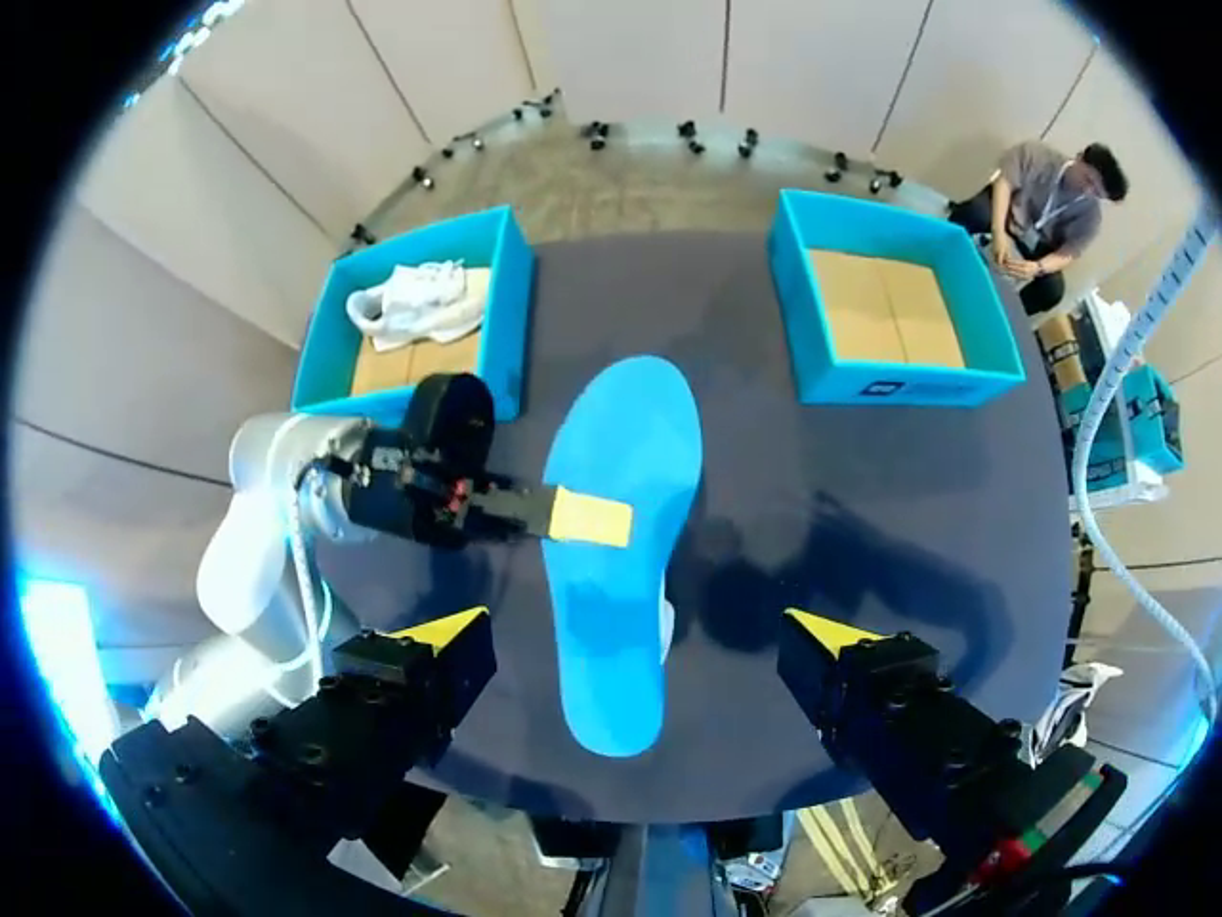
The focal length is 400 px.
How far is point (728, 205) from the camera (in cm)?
152.4
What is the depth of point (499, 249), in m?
0.469
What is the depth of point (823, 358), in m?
0.435
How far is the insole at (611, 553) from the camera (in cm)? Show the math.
Actual span: about 6.8 cm
Endpoints: (543, 543), (668, 562)
Span in the image = sqrt((668 - 543)^2 + (562 - 543)^2) = 126 px
Depth = focal length * actual span / span in the image = 400 * 6.8 / 126 = 21.6 cm
